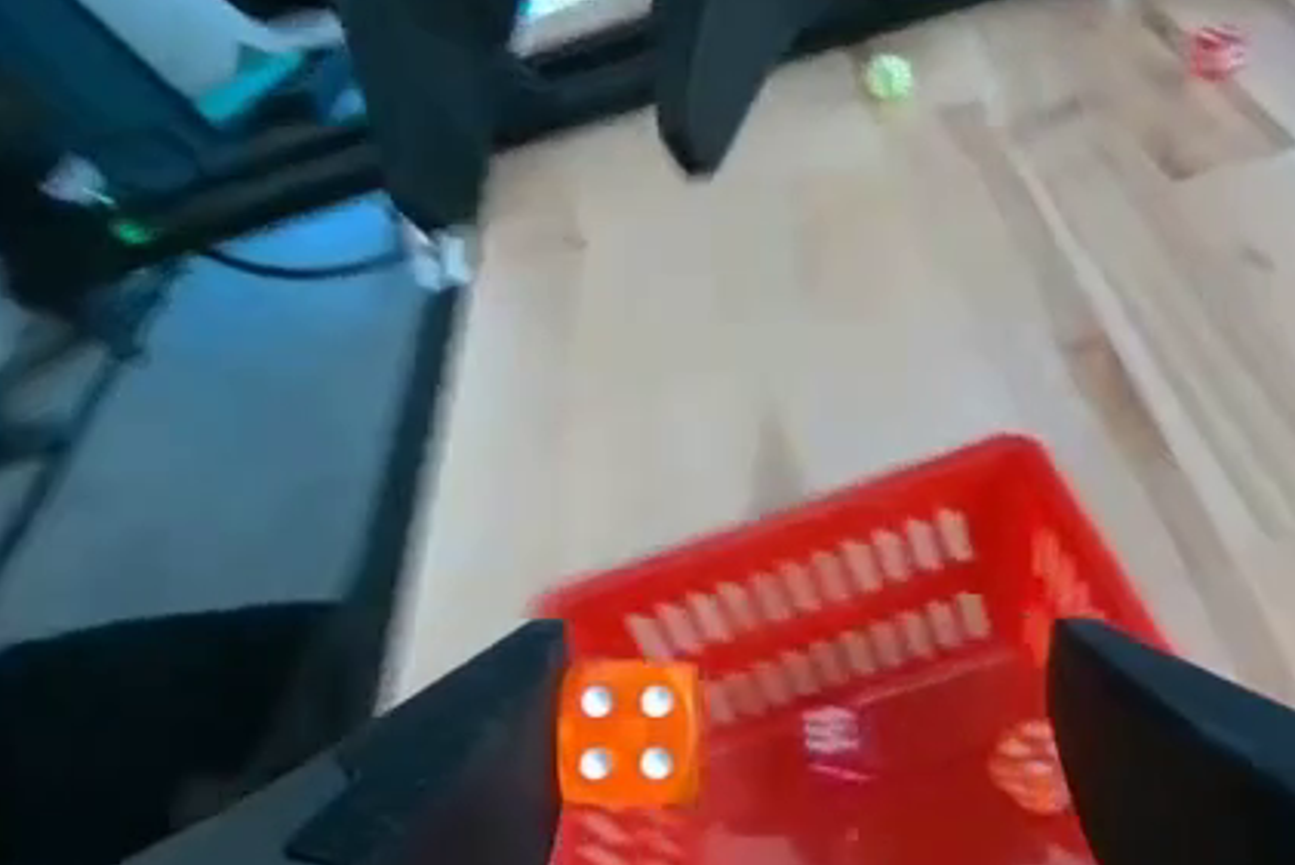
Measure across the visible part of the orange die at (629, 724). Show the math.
Physical size ≈ 1.5 cm
Endpoints: (629, 660), (629, 808)
Size in pixels = 808 - 660 = 148 px
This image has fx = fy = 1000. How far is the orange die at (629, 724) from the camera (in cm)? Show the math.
Distance from the camera = focal length × physical size / size in pixels = 1000 × 1.5 / 148 = 10.1 cm
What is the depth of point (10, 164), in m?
0.499
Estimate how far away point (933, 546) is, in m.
0.219
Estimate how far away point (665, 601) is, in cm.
21.8
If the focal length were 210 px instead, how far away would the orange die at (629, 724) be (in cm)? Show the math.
Distance from the camera = focal length × physical size / size in pixels = 210 × 1.5 / 148 = 2.1 cm
